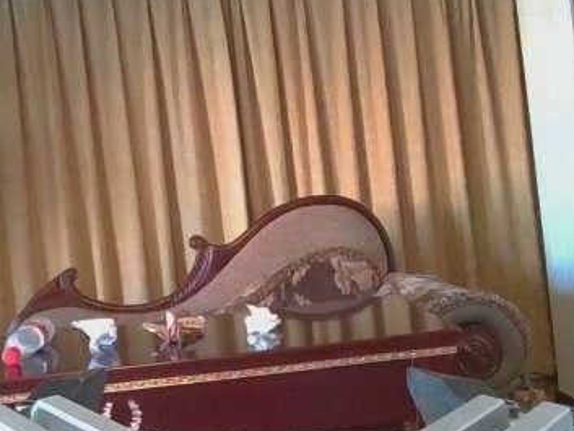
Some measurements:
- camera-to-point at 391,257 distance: 276 centimetres
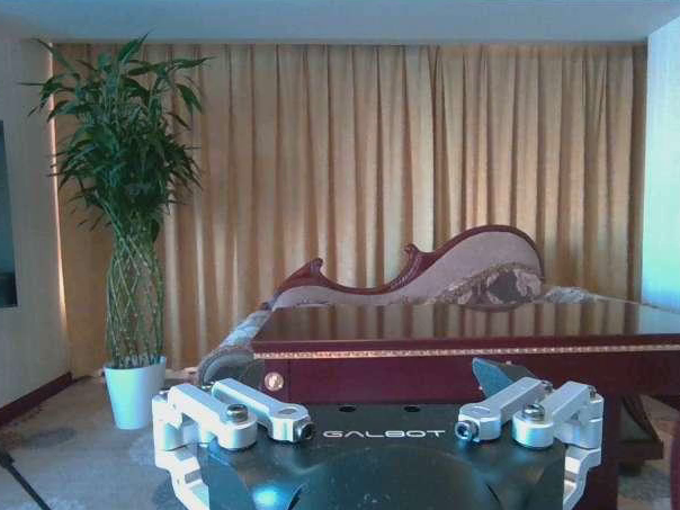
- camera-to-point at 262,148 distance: 314 centimetres
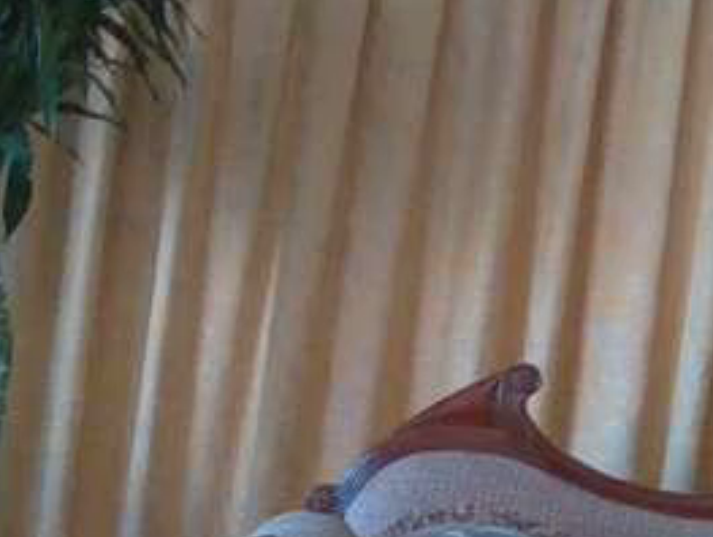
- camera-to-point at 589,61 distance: 236 centimetres
